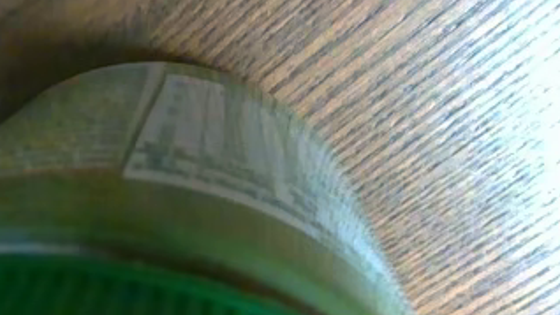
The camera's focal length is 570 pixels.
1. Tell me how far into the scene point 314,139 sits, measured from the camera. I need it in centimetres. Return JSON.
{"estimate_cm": 9}
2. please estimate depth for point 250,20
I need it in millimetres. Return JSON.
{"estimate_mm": 90}
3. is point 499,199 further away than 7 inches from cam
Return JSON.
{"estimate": false}
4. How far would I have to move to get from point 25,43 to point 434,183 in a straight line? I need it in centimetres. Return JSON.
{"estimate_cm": 7}
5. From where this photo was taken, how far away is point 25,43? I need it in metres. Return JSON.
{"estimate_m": 0.09}
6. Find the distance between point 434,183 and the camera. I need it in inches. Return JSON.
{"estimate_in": 4}
